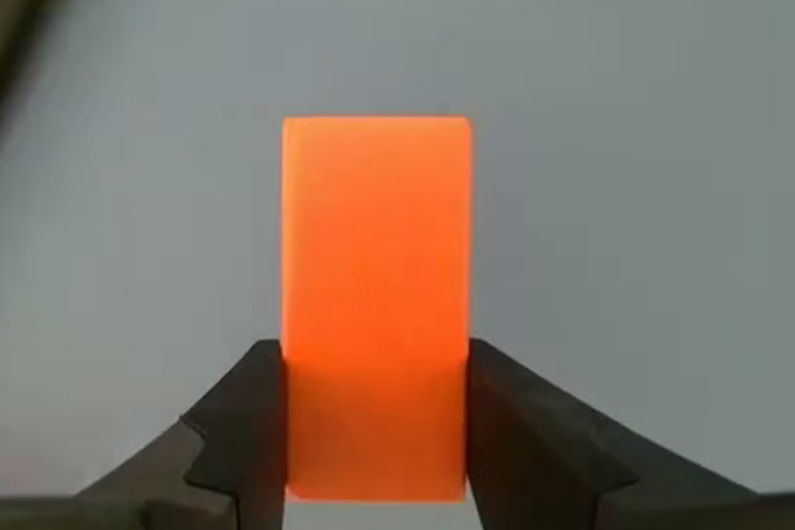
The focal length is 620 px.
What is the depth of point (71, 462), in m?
0.192
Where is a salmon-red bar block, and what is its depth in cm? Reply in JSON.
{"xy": [378, 176], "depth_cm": 9.6}
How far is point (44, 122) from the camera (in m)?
0.185
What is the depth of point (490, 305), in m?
0.170
